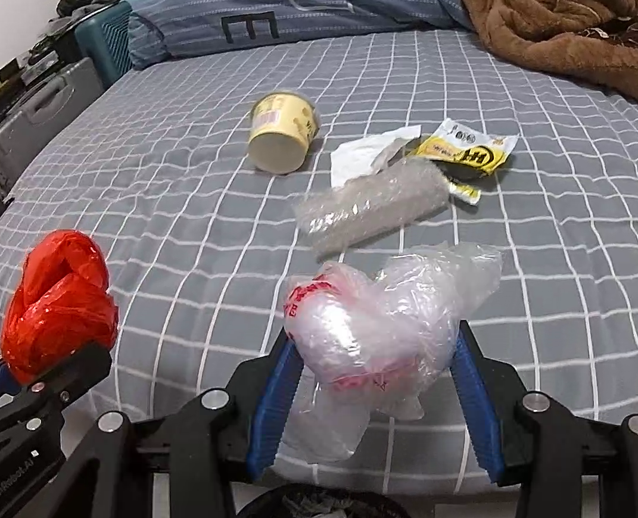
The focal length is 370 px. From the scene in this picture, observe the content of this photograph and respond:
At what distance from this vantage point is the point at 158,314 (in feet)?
1.013

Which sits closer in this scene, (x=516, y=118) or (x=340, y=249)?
(x=340, y=249)

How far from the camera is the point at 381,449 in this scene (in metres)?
0.219

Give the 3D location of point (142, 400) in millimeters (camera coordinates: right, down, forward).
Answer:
(-158, 122, 278)

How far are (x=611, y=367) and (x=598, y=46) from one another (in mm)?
558

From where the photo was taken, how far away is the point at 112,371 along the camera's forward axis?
293 mm

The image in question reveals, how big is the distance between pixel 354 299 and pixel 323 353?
0.059 feet

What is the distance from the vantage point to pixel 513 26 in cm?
54.1

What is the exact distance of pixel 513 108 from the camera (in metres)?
0.436

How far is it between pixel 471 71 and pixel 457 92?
11.3 cm

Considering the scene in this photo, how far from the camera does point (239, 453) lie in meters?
0.066

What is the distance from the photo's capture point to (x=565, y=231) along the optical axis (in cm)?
28.3

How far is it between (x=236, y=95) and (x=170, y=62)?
0.515 meters

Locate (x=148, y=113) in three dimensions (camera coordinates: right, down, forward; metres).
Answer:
(-0.374, -0.297, 0.676)

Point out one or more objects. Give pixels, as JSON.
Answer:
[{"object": "clear plastic bag", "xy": [383, 324]}]

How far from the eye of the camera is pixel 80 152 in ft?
2.062

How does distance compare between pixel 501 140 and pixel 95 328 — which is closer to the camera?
pixel 95 328

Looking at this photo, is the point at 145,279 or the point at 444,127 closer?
the point at 145,279
